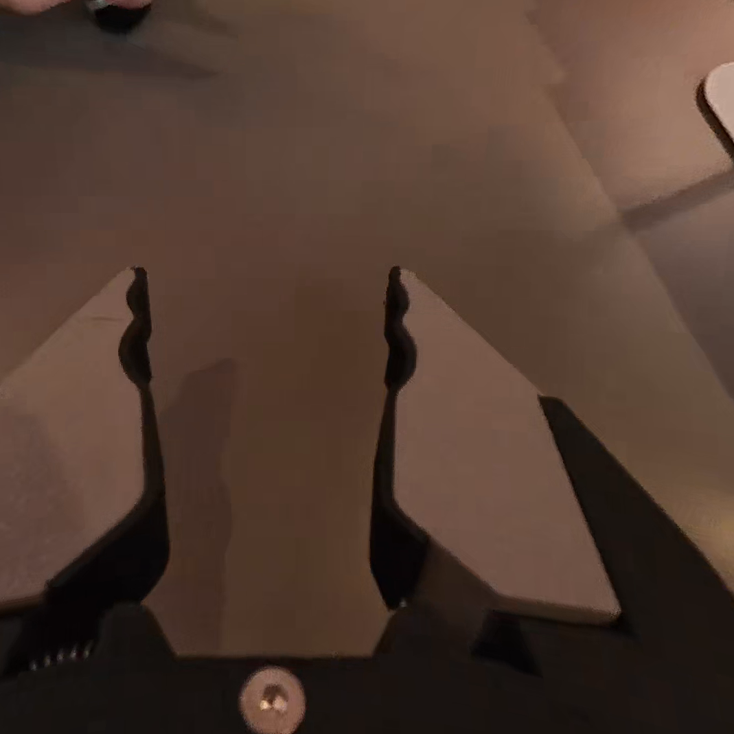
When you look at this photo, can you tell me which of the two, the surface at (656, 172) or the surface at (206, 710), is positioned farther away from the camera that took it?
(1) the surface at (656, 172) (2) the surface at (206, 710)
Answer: 1
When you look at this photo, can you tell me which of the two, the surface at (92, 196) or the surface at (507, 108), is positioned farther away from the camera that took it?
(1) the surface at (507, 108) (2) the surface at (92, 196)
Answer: 1
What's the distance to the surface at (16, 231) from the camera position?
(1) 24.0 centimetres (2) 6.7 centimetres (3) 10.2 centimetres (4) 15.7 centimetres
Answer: 1
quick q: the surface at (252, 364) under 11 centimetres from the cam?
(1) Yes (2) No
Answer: 2
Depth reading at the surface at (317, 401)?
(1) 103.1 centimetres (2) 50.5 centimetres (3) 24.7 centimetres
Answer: 3
